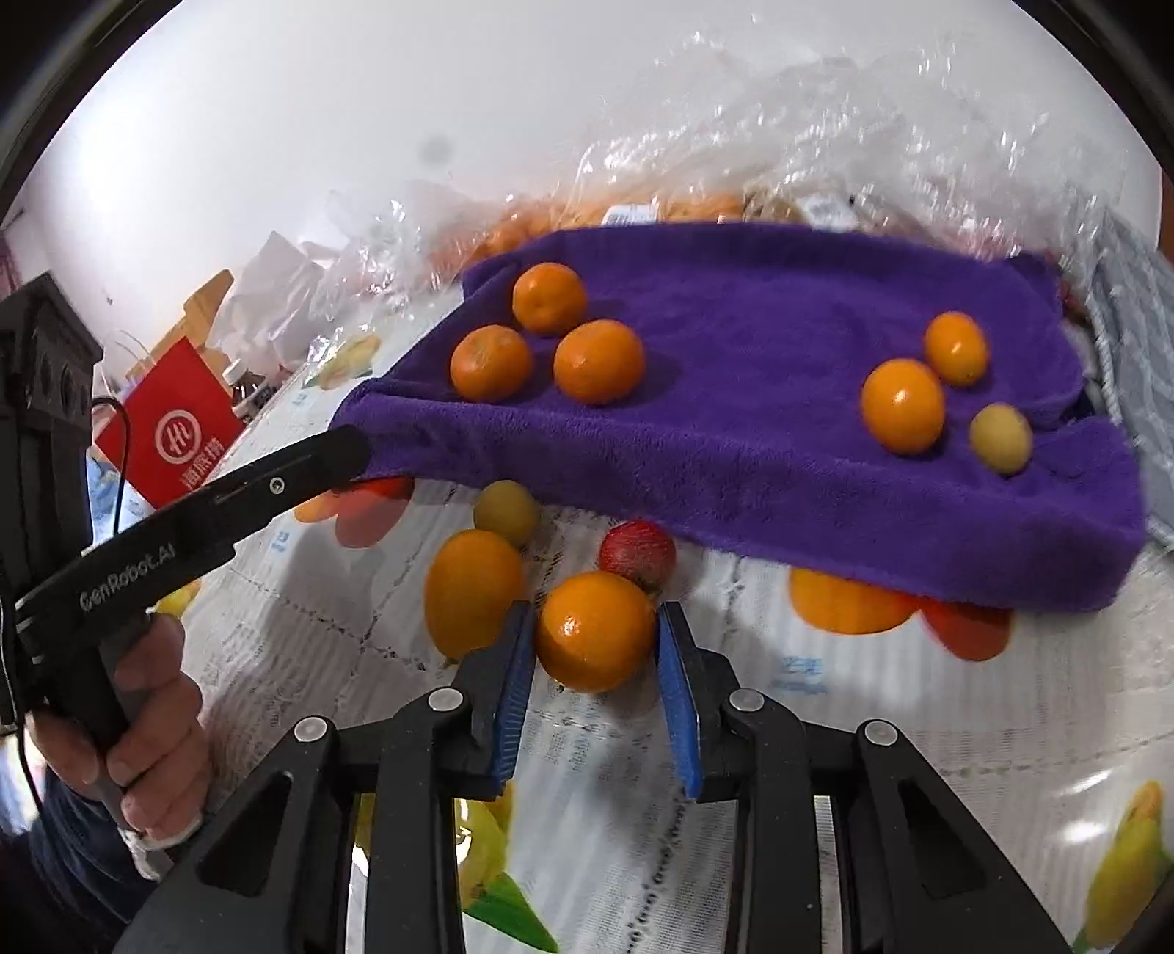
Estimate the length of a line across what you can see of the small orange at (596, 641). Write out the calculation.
Physical size ≈ 3.2 cm
Edges: (596, 570), (596, 694)
Size in the image = 694 - 570 = 124 px
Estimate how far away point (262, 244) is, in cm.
55.9
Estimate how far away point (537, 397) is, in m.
0.215
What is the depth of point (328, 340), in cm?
31.2
